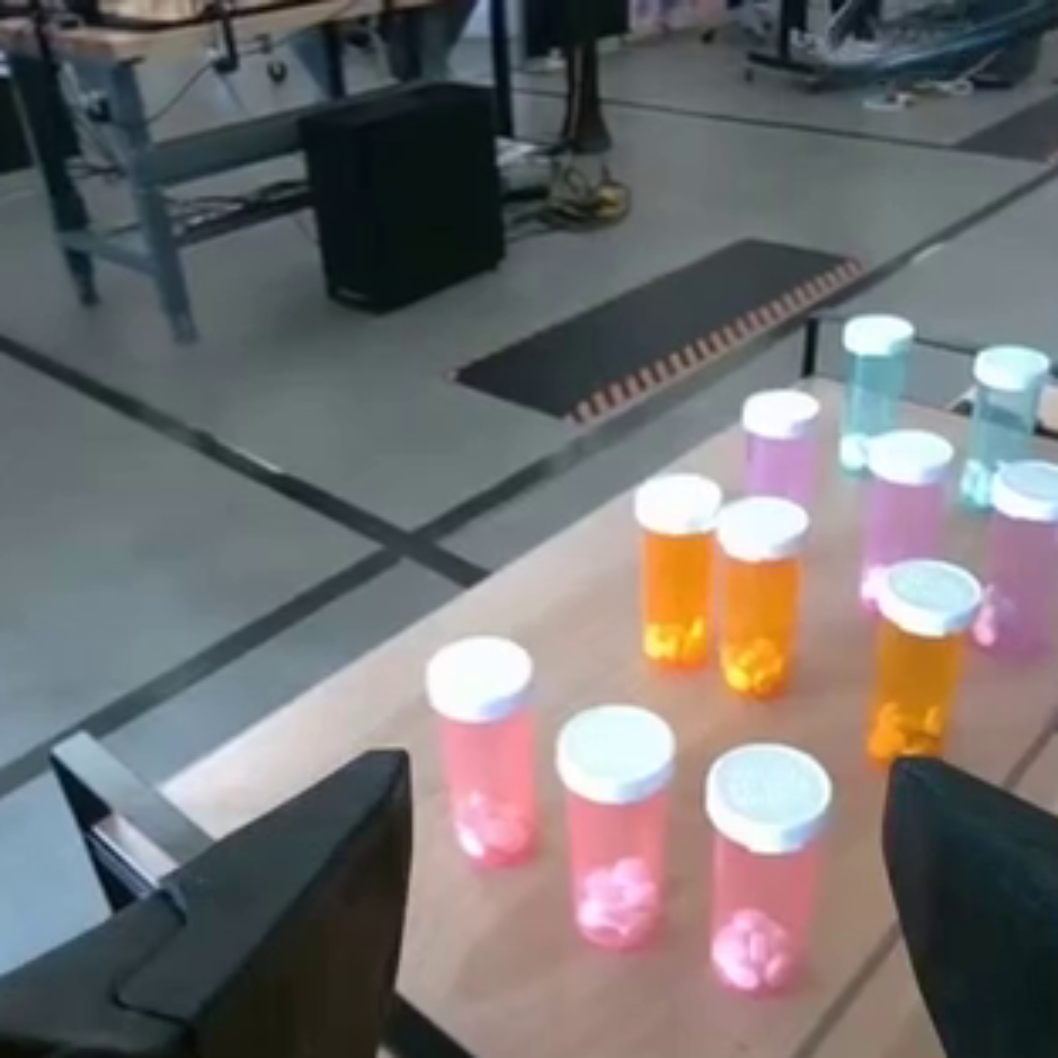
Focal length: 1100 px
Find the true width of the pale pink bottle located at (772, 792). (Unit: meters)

0.022 meters

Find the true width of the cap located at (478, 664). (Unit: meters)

0.025 meters

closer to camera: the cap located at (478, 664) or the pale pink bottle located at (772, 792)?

the pale pink bottle

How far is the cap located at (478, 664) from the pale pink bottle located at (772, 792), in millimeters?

81 millimeters

